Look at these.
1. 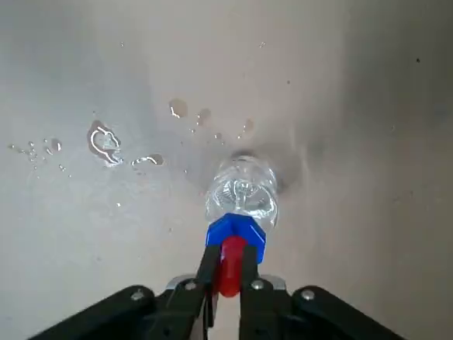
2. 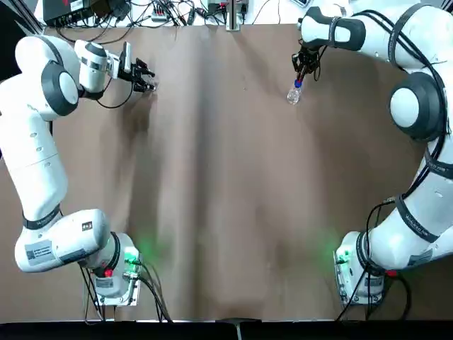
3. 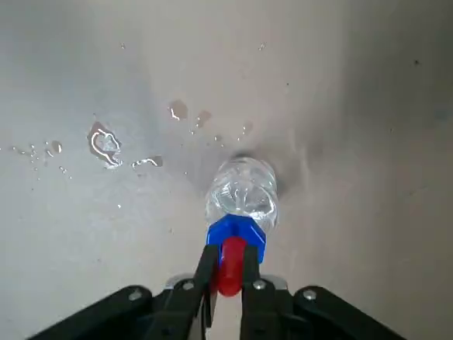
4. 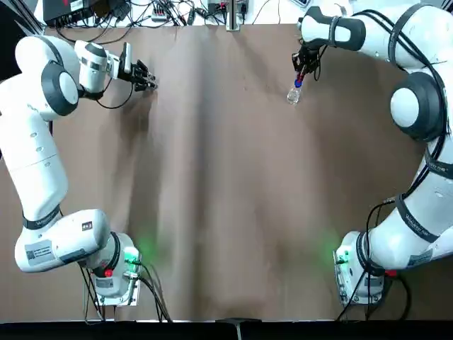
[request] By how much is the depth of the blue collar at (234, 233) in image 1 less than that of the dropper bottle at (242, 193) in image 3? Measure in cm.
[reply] 4.7
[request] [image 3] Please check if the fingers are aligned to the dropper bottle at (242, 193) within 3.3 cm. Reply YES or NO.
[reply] YES
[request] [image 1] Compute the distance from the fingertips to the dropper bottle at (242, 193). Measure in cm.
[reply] 6.6
